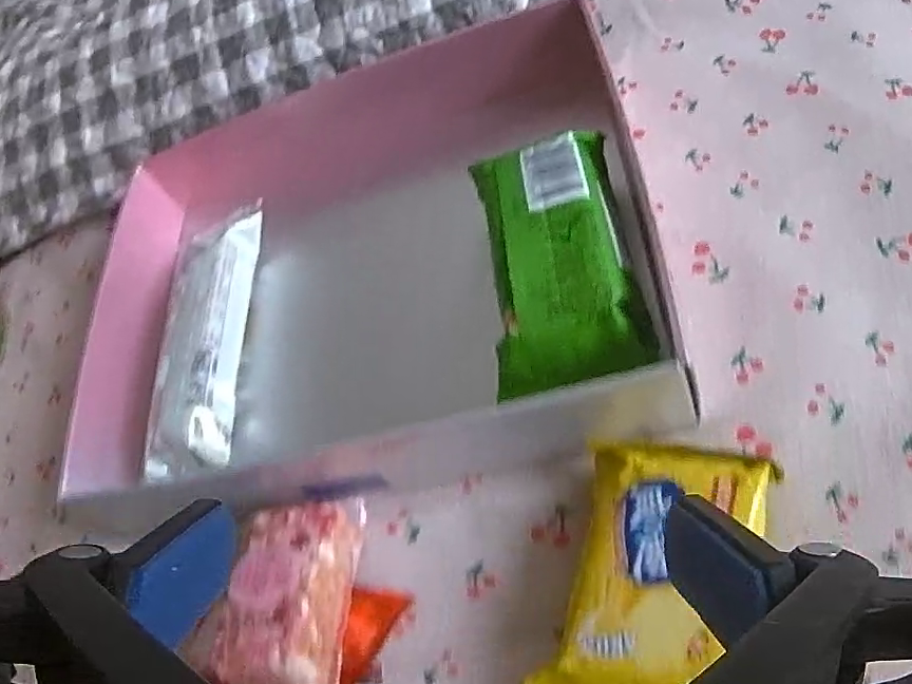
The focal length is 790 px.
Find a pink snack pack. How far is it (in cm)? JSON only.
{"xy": [291, 602], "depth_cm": 22.6}
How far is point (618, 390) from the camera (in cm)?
22.5
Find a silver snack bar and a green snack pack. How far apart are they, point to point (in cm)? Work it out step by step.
Silver snack bar: pixel (208, 343), depth ≈ 32.0 cm
Green snack pack: pixel (559, 264), depth ≈ 25.4 cm
Offset in the image plane ≈ 14.0 cm
Depth offset = 32.0 - 25.4 = 6.6 cm
Total distance = √(offset in the image plane² + depth offset²) = √(14.0² + 6.6²) = 15.5 cm
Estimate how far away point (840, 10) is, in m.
0.318
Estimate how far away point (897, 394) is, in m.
0.228
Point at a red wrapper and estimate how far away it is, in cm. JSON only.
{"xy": [374, 629], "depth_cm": 24.8}
